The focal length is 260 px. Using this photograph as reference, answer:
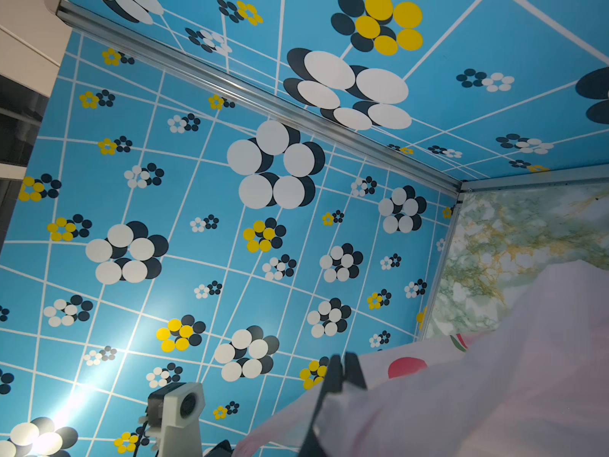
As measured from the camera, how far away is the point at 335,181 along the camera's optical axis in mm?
662

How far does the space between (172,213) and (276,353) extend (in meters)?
0.405

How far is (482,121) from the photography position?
392 millimetres

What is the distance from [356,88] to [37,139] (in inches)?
24.53

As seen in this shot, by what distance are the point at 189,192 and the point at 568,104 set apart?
69.0 cm

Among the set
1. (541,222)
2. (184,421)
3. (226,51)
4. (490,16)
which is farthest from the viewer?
(226,51)

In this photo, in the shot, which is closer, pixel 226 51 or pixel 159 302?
pixel 226 51

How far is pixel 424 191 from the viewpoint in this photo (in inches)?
27.45

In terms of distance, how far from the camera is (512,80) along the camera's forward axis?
28.9cm

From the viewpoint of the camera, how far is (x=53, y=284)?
602mm

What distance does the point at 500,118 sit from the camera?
365 millimetres

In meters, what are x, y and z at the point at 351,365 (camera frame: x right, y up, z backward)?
(0.014, -0.038, -0.074)

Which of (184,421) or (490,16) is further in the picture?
(184,421)

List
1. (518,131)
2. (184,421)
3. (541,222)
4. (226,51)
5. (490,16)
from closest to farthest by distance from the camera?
(490,16) → (184,421) → (518,131) → (541,222) → (226,51)

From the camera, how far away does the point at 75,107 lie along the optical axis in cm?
57.3

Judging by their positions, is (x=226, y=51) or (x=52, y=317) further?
(x=52, y=317)

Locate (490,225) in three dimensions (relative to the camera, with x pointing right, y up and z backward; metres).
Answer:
(0.419, 0.006, -0.522)

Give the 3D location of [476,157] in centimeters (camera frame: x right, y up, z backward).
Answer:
(37.8, 14.7, -50.8)

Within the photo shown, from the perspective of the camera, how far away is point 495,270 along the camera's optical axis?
0.482 metres

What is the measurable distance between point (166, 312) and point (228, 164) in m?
0.350

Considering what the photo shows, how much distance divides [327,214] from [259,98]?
0.998 ft

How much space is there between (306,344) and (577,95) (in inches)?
27.24

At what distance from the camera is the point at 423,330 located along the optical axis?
68.8 cm
